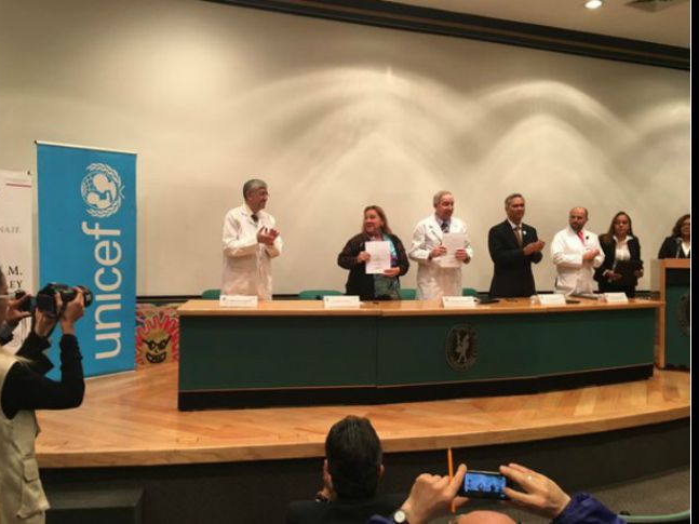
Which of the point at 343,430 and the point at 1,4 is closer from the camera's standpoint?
the point at 343,430

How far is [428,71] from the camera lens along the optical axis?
5.98 m

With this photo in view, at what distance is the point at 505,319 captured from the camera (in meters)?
3.86

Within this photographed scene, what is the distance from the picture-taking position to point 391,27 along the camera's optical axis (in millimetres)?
5818

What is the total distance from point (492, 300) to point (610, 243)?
6.99ft

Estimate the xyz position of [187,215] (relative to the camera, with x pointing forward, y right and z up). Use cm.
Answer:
(519, -150, 43)

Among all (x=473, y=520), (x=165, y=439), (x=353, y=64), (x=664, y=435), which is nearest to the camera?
(x=473, y=520)

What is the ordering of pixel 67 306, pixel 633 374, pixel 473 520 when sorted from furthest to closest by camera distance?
pixel 633 374, pixel 67 306, pixel 473 520

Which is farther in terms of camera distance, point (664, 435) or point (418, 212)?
point (418, 212)

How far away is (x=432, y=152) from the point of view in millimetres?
6027

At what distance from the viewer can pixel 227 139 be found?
529 cm

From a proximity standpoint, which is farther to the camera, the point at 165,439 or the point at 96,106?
the point at 96,106

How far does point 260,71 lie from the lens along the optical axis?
17.6 ft

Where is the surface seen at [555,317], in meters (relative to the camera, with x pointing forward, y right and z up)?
(4.02, 1.46, -0.39)

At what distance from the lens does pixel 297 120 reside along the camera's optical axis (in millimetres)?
5541

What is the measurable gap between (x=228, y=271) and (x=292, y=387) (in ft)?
3.67

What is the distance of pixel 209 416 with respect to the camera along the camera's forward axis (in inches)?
128

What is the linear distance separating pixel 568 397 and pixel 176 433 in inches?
102

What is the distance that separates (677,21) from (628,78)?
2.51ft

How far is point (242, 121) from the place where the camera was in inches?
210

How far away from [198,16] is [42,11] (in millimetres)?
1270

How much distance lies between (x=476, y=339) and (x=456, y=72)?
3.45 meters

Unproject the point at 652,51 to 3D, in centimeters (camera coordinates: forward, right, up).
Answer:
(693, 369, 257)
